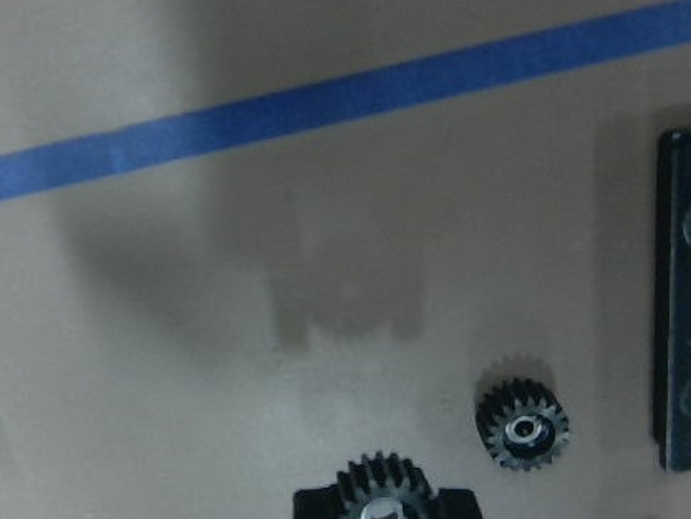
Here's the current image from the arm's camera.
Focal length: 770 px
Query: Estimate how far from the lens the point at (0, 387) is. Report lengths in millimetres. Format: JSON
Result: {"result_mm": 186}
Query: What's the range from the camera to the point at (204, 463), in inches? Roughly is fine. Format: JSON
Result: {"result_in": 8}
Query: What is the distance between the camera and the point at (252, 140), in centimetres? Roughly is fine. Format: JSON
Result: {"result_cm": 17}
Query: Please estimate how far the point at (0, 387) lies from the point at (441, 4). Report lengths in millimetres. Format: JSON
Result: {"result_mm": 138}
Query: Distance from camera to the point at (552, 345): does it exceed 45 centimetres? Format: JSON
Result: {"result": false}
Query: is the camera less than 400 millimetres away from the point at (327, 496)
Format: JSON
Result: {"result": true}
